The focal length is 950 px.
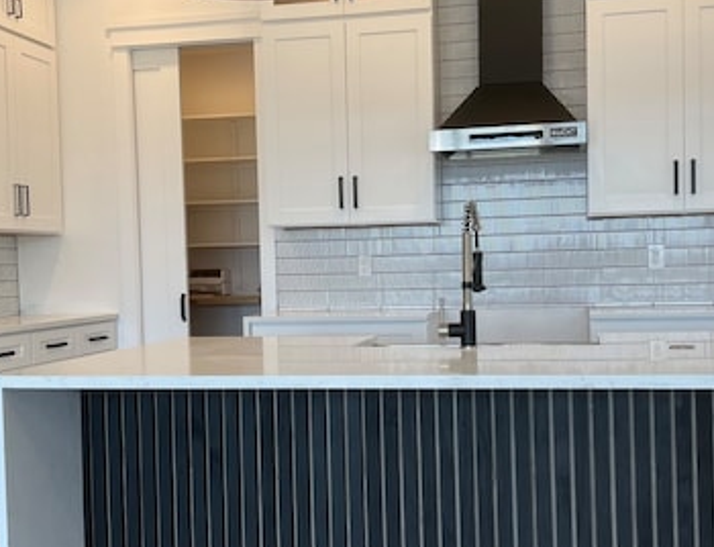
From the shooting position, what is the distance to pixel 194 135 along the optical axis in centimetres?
682

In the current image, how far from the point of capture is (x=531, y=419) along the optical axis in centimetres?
244

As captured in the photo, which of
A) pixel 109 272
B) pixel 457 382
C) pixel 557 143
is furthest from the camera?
pixel 109 272

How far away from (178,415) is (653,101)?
2936 mm

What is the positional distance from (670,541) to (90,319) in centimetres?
362

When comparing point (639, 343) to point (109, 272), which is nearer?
point (639, 343)

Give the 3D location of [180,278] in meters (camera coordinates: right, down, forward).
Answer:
(-1.02, 0.03, 5.50)

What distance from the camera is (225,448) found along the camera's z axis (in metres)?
2.64

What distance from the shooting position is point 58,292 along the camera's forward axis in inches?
217

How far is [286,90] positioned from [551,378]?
3.21 meters

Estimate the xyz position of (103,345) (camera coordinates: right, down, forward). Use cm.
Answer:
(-142, 41, 534)

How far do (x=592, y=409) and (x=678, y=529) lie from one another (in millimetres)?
369

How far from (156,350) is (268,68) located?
2.47 m

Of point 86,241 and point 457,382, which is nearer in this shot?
point 457,382

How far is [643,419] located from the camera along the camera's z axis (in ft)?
7.80

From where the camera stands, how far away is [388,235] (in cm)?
514

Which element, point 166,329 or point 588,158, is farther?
point 166,329

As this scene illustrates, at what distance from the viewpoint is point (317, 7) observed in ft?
15.9

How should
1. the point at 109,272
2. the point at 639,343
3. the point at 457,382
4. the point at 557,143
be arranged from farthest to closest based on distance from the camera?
the point at 109,272 > the point at 557,143 > the point at 639,343 > the point at 457,382

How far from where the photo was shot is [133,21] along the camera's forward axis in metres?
5.35

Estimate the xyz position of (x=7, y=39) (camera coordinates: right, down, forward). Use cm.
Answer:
(-181, -121, 497)

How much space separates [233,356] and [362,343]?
0.48 m

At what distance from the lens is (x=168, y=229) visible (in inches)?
217
